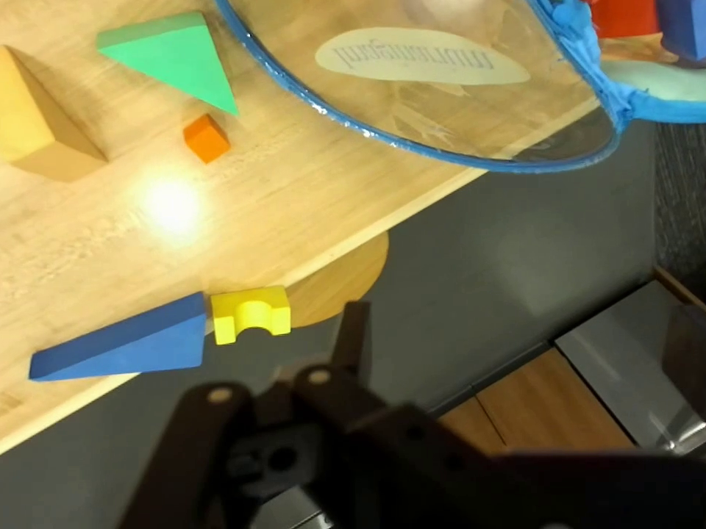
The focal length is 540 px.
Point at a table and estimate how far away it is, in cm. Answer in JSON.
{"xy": [111, 250], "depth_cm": 48.3}
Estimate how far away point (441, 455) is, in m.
0.085
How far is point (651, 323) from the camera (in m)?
3.013
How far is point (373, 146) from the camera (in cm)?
53.8
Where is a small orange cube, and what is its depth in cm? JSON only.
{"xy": [206, 138], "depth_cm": 43.6}
